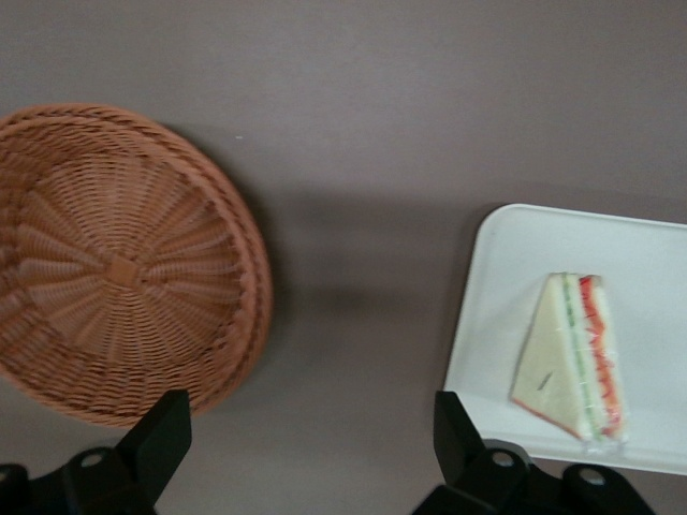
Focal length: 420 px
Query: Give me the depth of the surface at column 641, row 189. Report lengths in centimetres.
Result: 37.2 centimetres
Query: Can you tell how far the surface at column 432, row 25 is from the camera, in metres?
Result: 0.341 metres
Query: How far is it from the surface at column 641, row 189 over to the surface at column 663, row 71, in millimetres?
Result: 97 millimetres
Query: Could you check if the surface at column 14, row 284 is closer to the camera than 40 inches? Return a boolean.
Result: True
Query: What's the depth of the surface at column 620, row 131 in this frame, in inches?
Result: 14.1 inches
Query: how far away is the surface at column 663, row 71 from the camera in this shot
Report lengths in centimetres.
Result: 34.5 centimetres
